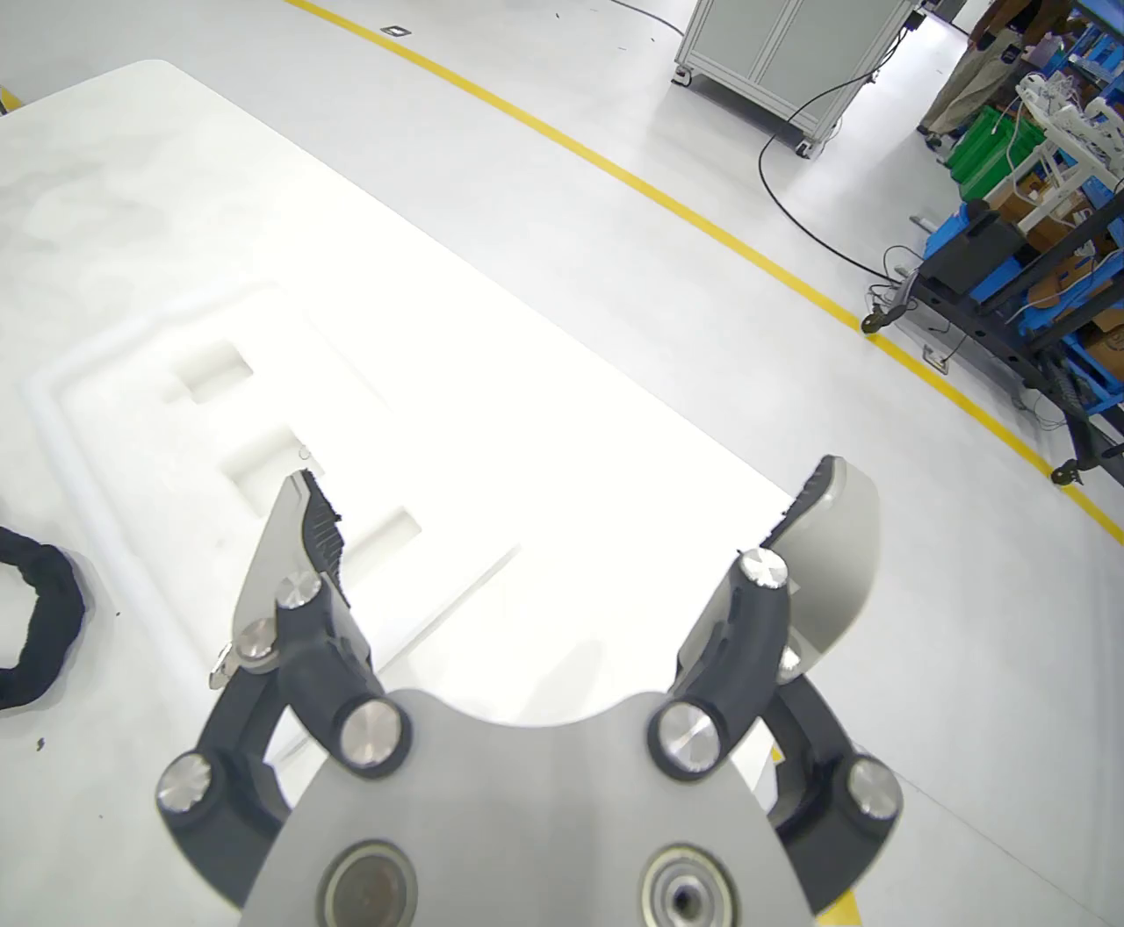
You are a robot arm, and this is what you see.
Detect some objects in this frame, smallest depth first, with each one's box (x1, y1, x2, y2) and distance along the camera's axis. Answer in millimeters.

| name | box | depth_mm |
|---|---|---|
| white foam tray | [25, 281, 515, 705] | 269 |
| grey metal cabinet | [674, 0, 916, 155] | 1984 |

